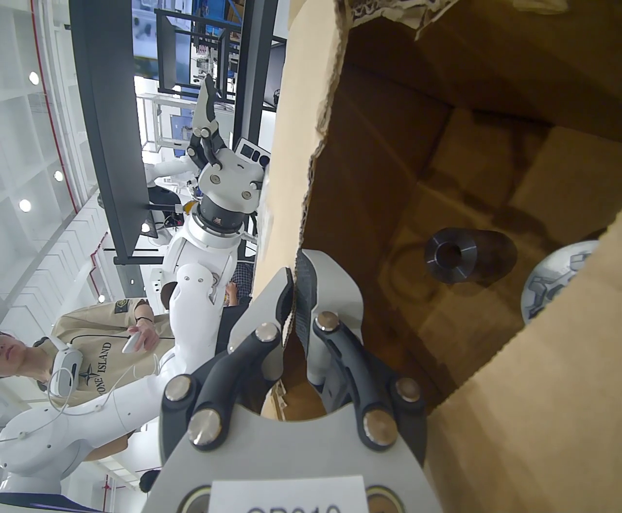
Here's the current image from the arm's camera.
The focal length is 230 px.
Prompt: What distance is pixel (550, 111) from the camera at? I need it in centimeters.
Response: The range from the camera to pixel (550, 111) is 12.4 cm.

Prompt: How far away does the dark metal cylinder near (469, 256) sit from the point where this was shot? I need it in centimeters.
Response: The distance from the camera to the dark metal cylinder near (469, 256) is 14.6 cm.

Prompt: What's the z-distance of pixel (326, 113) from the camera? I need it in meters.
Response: From the viewpoint of this photo, pixel (326, 113) is 0.087 m away.

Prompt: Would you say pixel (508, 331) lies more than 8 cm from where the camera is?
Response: yes

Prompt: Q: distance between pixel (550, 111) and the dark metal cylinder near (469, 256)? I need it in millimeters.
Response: Taking depth into account, pixel (550, 111) and the dark metal cylinder near (469, 256) are 98 mm apart.

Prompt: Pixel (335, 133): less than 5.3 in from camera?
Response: no

